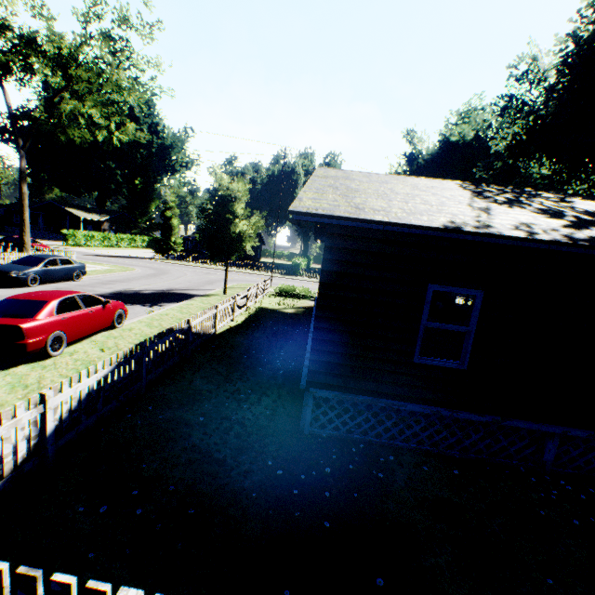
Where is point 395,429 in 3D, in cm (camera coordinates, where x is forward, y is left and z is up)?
(635, -209, -283)

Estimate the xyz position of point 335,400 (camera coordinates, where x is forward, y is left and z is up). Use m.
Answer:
(6.36, -0.80, -2.20)

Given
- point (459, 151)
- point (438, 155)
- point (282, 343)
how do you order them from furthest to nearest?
point (438, 155), point (459, 151), point (282, 343)

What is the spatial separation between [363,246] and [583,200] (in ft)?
25.9

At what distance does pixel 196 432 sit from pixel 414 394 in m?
4.51

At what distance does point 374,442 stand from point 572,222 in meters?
5.73

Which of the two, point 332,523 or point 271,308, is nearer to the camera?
point 332,523

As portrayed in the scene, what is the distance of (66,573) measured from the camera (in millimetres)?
3379

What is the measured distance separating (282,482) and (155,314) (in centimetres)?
1097

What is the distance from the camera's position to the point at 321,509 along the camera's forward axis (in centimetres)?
461

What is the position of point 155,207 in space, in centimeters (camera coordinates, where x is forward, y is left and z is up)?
(6781, 3232, 2045)

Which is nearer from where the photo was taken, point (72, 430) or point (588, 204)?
point (72, 430)

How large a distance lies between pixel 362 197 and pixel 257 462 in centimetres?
542

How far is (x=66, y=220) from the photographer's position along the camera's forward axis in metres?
56.9

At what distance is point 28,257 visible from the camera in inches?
679

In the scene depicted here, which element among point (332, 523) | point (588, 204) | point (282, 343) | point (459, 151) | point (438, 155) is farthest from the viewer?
point (438, 155)

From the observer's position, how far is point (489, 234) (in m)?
4.29

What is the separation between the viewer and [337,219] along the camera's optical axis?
4508 mm

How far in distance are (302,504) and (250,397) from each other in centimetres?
334

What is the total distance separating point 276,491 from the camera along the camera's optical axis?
15.9ft

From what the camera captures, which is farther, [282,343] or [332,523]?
[282,343]

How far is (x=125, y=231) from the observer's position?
207 ft

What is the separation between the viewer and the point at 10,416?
13.5ft
